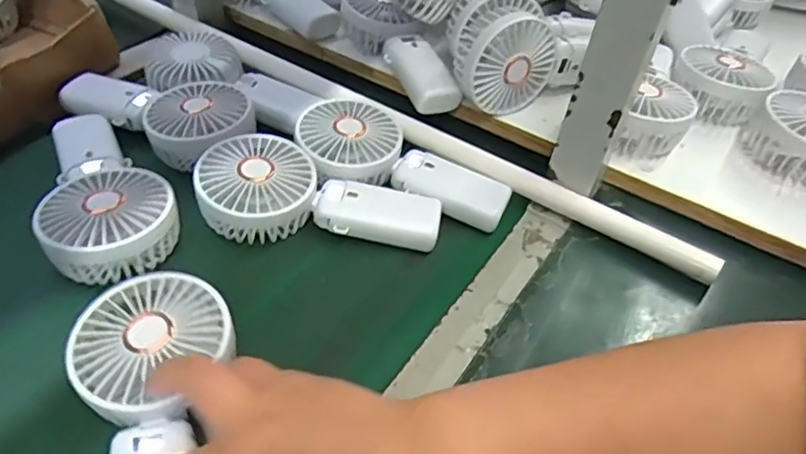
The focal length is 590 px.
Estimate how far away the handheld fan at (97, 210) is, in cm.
43.7
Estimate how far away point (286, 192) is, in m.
0.423
